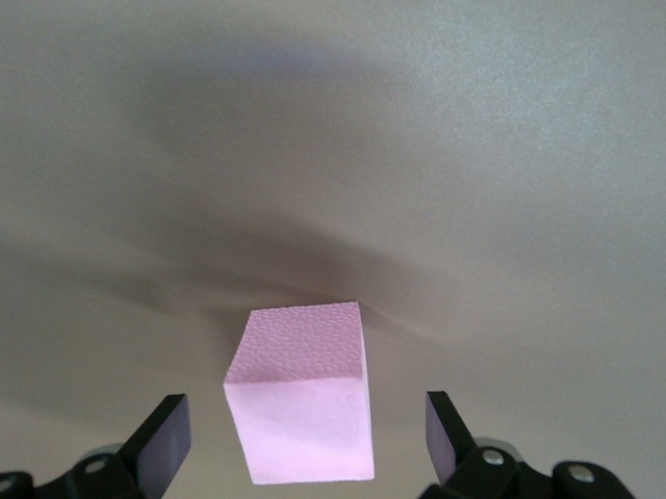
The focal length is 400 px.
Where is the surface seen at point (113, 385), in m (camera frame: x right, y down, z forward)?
(-0.138, 0.083, 0.248)

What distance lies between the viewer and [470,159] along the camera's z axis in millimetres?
180

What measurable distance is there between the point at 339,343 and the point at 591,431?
0.175 m

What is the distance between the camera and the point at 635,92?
16.5cm

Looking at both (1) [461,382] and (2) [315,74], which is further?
(1) [461,382]

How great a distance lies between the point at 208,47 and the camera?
16.9 centimetres

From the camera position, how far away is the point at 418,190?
0.188 m

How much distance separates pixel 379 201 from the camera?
0.191 m

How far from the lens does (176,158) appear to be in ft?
0.620

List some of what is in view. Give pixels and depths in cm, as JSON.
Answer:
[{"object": "pink block", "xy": [302, 410], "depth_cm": 16.5}]

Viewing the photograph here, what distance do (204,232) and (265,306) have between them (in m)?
0.051

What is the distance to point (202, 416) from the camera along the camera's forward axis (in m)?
0.254

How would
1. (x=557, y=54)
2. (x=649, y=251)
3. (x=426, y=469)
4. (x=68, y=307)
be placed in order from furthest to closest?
(x=426, y=469) → (x=68, y=307) → (x=649, y=251) → (x=557, y=54)

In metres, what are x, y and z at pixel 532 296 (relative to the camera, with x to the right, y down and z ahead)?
(0.101, 0.023, 0.206)

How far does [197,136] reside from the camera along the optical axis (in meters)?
0.184

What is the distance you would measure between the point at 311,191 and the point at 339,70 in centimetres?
5.5

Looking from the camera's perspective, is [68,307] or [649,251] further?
[68,307]

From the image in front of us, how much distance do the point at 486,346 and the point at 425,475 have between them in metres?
0.107
